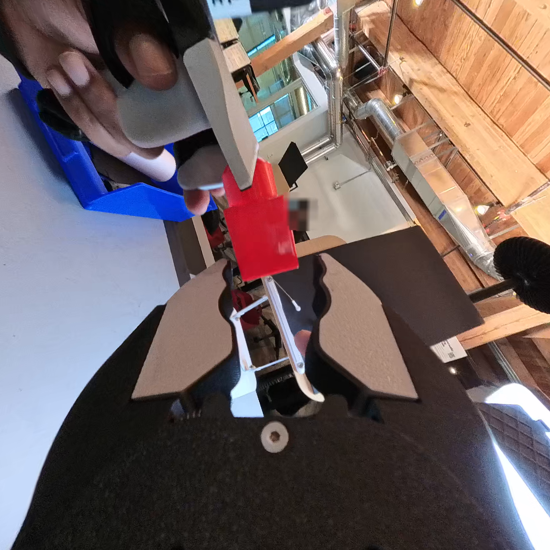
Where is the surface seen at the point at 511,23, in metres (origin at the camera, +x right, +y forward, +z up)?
(2.149, 2.100, 2.292)

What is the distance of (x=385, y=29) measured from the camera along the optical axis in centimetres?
326.6

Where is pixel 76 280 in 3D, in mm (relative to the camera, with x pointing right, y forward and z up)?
(-242, 282, -6)

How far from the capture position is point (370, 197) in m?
4.793

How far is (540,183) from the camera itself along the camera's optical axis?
7.700 feet

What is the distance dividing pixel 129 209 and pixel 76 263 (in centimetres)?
14.0

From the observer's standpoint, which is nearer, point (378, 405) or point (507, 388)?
point (378, 405)

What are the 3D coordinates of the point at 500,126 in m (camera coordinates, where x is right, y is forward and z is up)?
(2.530, 2.595, 1.667)

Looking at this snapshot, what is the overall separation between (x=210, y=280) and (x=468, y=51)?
13.597 ft

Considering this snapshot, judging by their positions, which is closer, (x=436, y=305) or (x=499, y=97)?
(x=436, y=305)

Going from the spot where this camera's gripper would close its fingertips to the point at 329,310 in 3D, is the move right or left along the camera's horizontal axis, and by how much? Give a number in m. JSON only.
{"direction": "right", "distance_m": 0.021}

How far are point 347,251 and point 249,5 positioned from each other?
48.0 cm

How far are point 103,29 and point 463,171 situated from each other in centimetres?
455.3

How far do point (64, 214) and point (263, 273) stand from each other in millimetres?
333

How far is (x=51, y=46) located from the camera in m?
0.131

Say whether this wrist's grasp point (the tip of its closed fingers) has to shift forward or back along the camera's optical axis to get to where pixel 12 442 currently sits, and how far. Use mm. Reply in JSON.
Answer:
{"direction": "forward", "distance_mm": 36}

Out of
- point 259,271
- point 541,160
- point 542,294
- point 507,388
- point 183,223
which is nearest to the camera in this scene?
point 259,271

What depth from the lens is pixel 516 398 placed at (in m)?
0.317

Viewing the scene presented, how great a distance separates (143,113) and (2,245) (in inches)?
9.70

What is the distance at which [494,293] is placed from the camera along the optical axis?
1141mm

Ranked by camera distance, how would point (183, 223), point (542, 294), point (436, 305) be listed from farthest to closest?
point (542, 294) > point (183, 223) > point (436, 305)

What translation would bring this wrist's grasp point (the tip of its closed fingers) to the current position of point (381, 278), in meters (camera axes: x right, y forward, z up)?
(0.256, 0.410, -0.017)

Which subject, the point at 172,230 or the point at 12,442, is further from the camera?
the point at 172,230

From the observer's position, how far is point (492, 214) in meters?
3.103

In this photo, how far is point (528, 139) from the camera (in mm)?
2386

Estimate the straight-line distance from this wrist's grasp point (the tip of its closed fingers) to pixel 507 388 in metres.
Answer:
0.423

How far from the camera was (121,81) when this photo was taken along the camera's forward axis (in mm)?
113
